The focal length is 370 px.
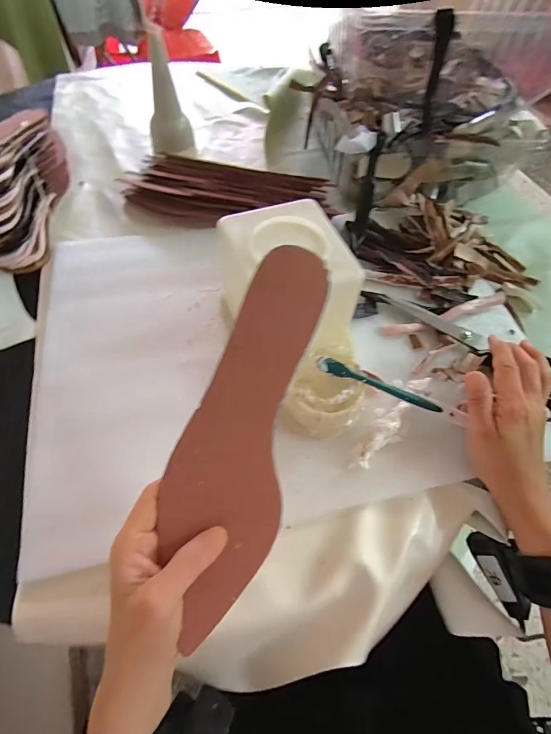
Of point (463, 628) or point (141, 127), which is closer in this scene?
point (463, 628)

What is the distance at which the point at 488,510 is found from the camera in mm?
327

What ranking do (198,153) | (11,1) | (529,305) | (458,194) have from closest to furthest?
(529,305), (458,194), (198,153), (11,1)

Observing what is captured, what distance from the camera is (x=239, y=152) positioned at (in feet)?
1.969

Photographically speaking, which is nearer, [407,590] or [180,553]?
[180,553]

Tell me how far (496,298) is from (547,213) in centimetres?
166.1

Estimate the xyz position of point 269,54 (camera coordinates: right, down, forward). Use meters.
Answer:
(-0.025, -1.261, 1.486)

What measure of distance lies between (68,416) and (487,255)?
518mm

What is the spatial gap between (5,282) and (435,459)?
1.619 ft

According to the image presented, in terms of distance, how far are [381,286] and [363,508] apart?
0.253 meters

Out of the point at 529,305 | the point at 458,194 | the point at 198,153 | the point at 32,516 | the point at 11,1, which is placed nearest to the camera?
the point at 32,516

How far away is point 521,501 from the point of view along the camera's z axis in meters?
0.301

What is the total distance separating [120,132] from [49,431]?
1.738ft

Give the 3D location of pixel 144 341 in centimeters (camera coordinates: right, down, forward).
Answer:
(-13.8, -2.7, 38.6)

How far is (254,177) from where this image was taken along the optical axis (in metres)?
0.481

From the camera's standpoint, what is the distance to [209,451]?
0.811ft

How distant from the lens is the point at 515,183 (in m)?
1.767

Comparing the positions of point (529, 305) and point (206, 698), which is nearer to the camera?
point (206, 698)

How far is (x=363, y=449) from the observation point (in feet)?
1.083

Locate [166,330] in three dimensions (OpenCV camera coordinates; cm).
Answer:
(-11.7, -4.0, 39.6)

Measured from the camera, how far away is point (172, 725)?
0.252 metres

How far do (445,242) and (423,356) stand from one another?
164 millimetres

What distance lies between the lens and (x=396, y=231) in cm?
48.6
